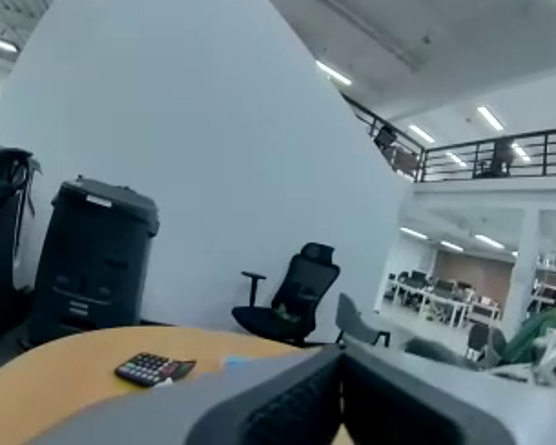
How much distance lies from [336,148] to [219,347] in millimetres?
2247

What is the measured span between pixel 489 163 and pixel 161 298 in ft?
16.828

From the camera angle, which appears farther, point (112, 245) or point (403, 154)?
point (403, 154)

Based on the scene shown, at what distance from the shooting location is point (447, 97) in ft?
14.437

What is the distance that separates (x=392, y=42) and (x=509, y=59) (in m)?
2.431

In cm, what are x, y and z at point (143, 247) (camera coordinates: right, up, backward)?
(-72.7, -13.2, -147.6)

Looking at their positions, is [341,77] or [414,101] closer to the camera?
[414,101]

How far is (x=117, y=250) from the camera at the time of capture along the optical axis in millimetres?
1387

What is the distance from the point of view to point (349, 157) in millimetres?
2657

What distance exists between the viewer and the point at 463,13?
127.72 inches

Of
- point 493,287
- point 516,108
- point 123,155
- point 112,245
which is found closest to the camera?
point 112,245

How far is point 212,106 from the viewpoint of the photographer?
2098 mm

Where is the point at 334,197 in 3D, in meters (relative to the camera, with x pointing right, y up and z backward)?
(0.543, 0.241, -2.631)

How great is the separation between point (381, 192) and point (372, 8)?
398.2cm

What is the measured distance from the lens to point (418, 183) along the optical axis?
440.9 cm

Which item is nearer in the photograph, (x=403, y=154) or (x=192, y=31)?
(x=192, y=31)

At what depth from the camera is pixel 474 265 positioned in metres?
6.018

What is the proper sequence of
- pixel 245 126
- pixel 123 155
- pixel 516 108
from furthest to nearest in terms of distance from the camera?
pixel 516 108
pixel 245 126
pixel 123 155

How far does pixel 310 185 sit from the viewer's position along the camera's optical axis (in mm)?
2509

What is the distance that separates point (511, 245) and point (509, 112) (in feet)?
10.369

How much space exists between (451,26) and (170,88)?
489.6cm

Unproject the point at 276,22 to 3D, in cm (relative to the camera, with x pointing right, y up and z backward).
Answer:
(-9.6, 181.8, -221.1)

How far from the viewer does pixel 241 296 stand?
2331 millimetres
